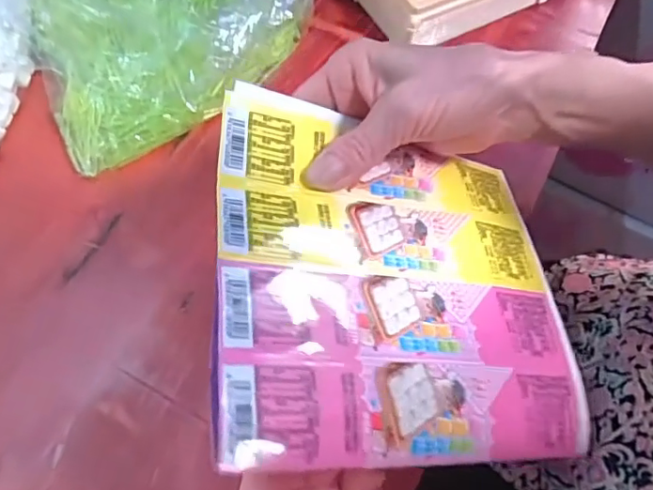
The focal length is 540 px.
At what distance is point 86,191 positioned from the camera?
347mm

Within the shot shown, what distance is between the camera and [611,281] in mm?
415

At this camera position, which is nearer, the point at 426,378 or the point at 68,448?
the point at 426,378

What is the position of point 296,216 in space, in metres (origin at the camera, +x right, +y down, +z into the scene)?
(-0.013, -0.013, 0.239)

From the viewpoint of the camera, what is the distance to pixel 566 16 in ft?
1.443

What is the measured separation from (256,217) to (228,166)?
0.027m

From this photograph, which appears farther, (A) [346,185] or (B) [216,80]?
(B) [216,80]

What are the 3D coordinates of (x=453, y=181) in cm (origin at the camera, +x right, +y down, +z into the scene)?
(6.8, -3.4, 29.1)

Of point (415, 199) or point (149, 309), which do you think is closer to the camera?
point (415, 199)

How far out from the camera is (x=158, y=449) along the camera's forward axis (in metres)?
0.287

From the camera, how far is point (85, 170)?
349mm

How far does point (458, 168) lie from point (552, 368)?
4.47 inches

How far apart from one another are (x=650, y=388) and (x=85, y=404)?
326mm

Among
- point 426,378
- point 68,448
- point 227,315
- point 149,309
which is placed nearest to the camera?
point 227,315

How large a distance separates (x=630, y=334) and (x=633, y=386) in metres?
0.038

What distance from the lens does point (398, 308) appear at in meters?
0.234

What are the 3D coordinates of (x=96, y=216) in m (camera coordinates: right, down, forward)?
(-0.147, -0.018, 0.341)

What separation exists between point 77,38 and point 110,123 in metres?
0.069

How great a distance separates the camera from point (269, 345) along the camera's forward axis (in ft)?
0.655

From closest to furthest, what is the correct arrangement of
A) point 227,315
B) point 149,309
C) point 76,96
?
point 227,315
point 149,309
point 76,96

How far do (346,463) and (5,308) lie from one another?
23.1 centimetres

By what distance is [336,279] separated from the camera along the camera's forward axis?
23.0 centimetres

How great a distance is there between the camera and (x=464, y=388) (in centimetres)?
22.8
